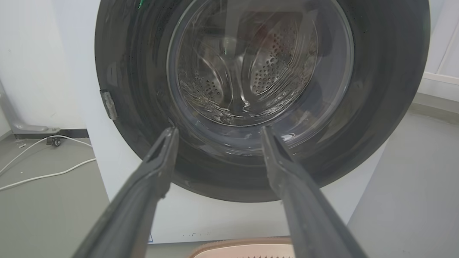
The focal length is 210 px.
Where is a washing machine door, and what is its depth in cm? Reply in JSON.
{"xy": [130, 79], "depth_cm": 31.8}
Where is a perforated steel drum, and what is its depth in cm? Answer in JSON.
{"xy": [268, 66], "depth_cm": 40.2}
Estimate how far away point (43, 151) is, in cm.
96.9
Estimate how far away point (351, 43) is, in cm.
32.0
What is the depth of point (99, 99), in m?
0.353
